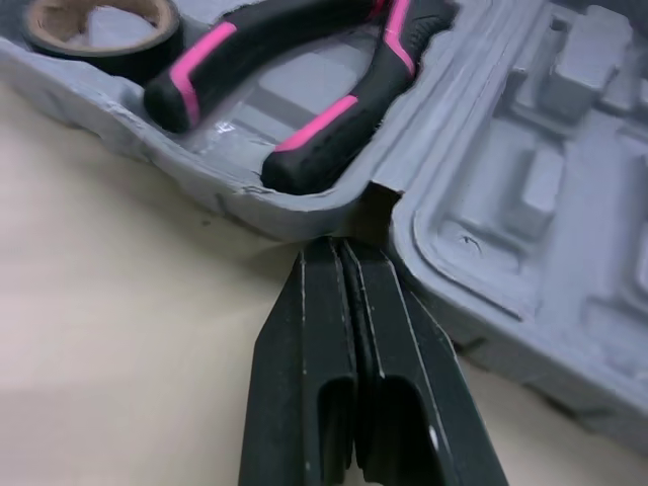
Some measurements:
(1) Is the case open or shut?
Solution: Open
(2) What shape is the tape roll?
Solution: It is ring-shaped, with a hole in the middle.
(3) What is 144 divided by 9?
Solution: 144 divided by 9 is 16.
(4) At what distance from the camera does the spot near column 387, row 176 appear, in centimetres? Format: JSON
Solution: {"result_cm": 8.4}
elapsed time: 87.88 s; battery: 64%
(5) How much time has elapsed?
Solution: The elapsed time is 87.88 s.
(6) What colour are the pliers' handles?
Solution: Black and pink
